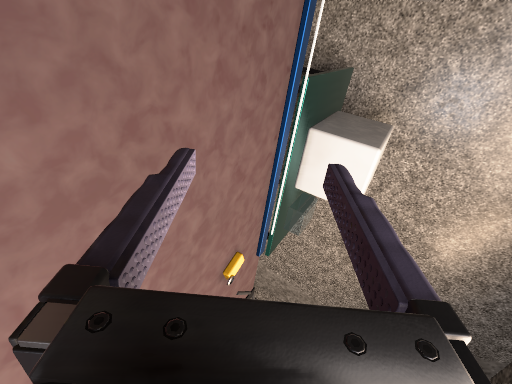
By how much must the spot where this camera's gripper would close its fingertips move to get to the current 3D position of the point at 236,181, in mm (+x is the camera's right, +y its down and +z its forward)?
(-55, -13, 549)

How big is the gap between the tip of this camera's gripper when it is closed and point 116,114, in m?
0.271

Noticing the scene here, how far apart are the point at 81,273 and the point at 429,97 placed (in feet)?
6.872

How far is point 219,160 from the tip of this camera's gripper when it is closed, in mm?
448

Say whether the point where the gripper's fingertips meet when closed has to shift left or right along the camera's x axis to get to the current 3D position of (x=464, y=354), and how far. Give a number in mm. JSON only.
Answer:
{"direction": "right", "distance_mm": 49}

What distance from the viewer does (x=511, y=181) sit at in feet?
5.478

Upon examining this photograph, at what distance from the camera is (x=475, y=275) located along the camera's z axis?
200.0 cm

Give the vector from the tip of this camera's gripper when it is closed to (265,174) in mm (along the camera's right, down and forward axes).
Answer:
(28, -42, 710)

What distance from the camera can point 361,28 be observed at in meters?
1.745

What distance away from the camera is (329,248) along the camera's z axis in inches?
101.44

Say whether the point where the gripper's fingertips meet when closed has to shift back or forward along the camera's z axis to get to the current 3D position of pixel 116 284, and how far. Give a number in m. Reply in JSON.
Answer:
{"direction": "back", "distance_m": 0.091}

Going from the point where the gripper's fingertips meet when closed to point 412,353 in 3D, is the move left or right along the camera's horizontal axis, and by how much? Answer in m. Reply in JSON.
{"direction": "right", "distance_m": 0.029}

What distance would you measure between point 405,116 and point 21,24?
6.651 feet

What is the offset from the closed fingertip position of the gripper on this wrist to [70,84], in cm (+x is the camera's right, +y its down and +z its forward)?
(-20.2, -10.1, 12.2)

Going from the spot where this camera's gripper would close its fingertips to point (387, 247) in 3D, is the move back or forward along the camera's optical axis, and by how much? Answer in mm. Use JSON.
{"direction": "back", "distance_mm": 69}

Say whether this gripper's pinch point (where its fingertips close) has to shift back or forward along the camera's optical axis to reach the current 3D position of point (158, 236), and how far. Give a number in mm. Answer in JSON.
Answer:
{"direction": "back", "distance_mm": 59}

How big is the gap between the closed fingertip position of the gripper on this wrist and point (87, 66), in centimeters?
26.0

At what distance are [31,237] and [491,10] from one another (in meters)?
2.129

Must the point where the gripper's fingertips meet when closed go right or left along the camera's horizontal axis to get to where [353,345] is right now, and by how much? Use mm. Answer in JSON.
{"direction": "right", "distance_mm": 17}

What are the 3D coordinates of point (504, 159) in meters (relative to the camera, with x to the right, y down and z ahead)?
(1.518, -0.199, 1.644)
